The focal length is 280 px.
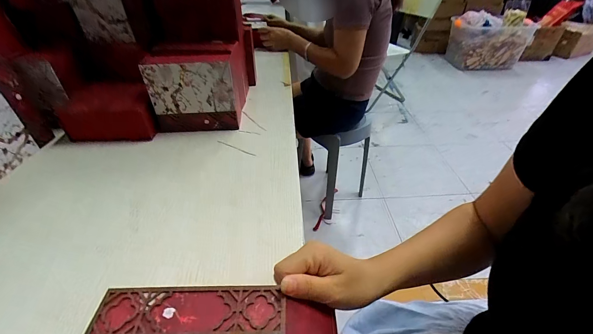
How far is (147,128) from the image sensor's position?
1.685 feet

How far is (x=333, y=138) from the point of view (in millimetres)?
1137

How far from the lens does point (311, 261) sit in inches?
9.58

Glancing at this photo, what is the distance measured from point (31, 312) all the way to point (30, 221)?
0.14m

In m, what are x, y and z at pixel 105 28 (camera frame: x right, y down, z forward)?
(-0.369, -0.268, 0.538)

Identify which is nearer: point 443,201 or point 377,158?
point 443,201

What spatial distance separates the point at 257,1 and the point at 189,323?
195.4 centimetres

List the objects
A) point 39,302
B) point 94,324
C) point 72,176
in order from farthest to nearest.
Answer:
point 72,176 > point 39,302 > point 94,324

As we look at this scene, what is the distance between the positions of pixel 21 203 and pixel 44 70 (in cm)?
24.0

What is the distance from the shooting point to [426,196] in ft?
4.60

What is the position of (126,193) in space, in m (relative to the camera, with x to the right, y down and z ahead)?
(-0.249, 0.038, 0.408)

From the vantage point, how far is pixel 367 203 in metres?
1.38

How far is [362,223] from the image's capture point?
50.66 inches

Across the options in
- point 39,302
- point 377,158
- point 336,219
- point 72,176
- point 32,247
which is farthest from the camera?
point 377,158

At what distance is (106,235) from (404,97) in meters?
2.25

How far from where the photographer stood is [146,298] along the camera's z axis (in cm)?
22.5

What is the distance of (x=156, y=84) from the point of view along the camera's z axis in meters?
0.48

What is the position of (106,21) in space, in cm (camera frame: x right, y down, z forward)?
(-36.1, -27.7, 53.0)

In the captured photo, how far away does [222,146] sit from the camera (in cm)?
49.6

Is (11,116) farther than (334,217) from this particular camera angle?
No

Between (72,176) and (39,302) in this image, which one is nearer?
(39,302)

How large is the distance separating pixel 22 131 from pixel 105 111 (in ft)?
0.41

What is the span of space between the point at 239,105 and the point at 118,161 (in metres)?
0.24
